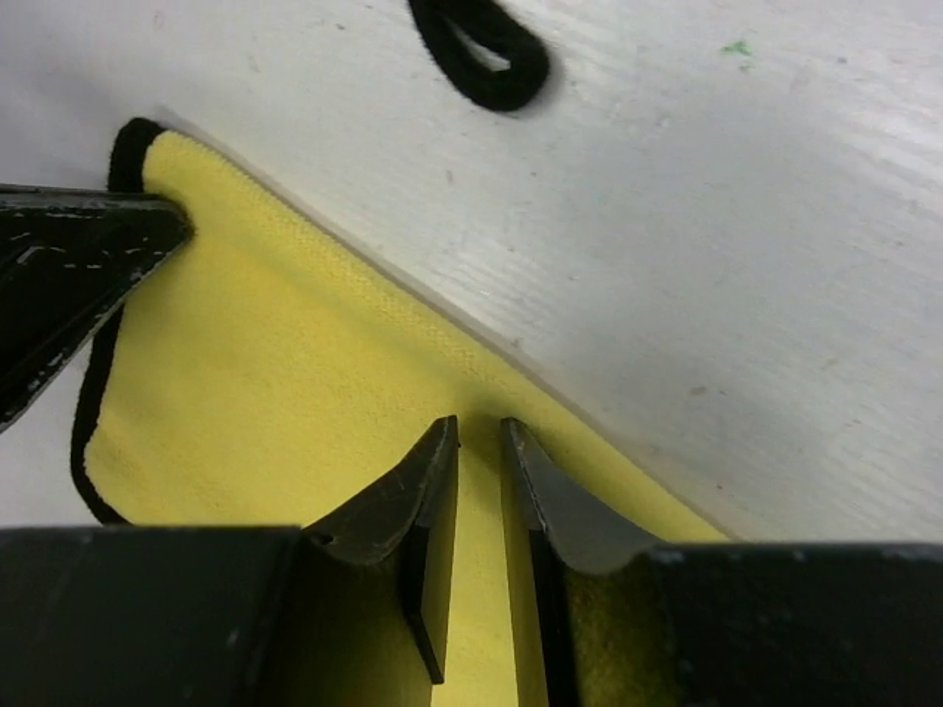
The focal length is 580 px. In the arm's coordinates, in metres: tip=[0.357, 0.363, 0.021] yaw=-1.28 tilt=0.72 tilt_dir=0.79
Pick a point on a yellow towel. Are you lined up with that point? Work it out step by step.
Yellow towel: at (280, 374)
Going straight down, the gripper lands at: (484, 426)
Error right in the image ≈ -0.068 m
Error up in the image ≈ 0.007 m
Image right, in the arm's axes = (cos(yaw), sin(yaw)) = (cos(-1.28), sin(-1.28)) = (0.287, -0.958)
Image up, in the arm's axes = (-sin(yaw), cos(yaw)) = (0.958, 0.287)
Move = error right × image right + error up × image up = -0.068 × (0.287, -0.958) + 0.007 × (0.958, 0.287) = (-0.013, 0.067) m
New position = tip + move = (0.357, 0.363) + (-0.013, 0.067) = (0.344, 0.430) m
Distance to move = √((-0.013)² + 0.067²) = 0.068 m
Lined up (within 0.02 m)? 0.068 ≥ 0.02, so no
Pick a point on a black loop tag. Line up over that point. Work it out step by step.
Black loop tag: at (506, 89)
Going straight down, the gripper lands at: (484, 426)
Error right in the image ≈ 0.007 m
Error up in the image ≈ 0.080 m
Image right, in the arm's axes = (cos(yaw), sin(yaw)) = (cos(-1.28), sin(-1.28)) = (0.287, -0.958)
Image up, in the arm's axes = (-sin(yaw), cos(yaw)) = (0.958, 0.287)
Move = error right × image right + error up × image up = 0.007 × (0.287, -0.958) + 0.080 × (0.958, 0.287) = (0.079, 0.016) m
New position = tip + move = (0.357, 0.363) + (0.079, 0.016) = (0.436, 0.379) m
Distance to move = √(0.079² + 0.016²) = 0.081 m
Lined up already (within 0.02 m)? 0.081 ≥ 0.02, so no
